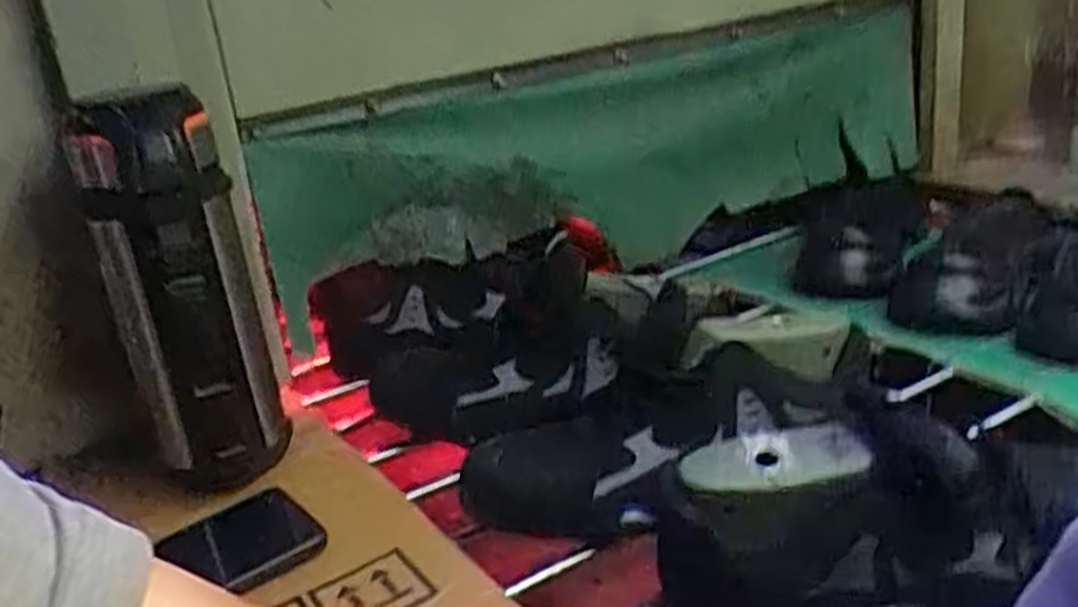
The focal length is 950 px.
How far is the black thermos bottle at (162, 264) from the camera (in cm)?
63.1
